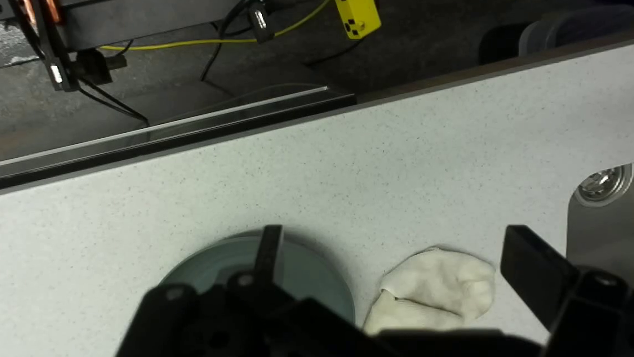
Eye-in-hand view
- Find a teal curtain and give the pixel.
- not in the image
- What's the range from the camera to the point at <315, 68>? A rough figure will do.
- 122 cm
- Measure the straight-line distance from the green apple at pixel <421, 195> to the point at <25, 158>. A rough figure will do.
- not found
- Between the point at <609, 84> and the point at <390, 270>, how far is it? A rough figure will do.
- 34 cm
